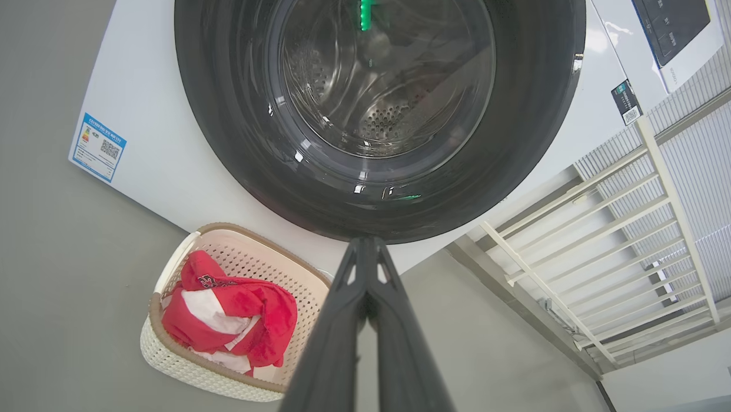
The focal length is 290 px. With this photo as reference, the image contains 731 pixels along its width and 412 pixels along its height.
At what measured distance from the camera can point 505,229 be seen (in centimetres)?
161.4

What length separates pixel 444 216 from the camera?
47.1 centimetres

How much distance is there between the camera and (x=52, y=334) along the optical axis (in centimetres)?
34.1

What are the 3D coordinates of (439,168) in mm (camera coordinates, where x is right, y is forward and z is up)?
(121, 471, 61)

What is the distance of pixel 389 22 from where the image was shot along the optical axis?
1.275 ft

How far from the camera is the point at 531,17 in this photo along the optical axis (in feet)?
1.09

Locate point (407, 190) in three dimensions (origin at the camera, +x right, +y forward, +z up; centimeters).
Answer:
(7.3, 49.1, 2.6)

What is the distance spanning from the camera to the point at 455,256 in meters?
1.60

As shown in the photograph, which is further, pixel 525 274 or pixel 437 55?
pixel 525 274

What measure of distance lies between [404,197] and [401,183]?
2.4 centimetres

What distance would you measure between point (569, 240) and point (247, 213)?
173.5cm

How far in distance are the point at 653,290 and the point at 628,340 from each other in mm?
433

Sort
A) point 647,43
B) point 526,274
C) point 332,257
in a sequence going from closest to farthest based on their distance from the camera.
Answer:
point 647,43, point 332,257, point 526,274

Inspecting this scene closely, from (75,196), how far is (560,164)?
2.497 ft

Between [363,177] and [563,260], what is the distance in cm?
168.6

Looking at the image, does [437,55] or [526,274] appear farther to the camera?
[526,274]

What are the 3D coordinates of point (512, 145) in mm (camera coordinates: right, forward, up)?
(212, 413, 86)

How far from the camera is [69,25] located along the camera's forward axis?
59.7 cm

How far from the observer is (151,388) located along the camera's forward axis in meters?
0.39

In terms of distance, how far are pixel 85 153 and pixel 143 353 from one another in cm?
34.1

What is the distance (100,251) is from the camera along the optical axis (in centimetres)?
43.5

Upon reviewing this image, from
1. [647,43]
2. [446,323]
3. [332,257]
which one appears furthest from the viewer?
[446,323]

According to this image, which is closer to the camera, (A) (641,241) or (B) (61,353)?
(B) (61,353)
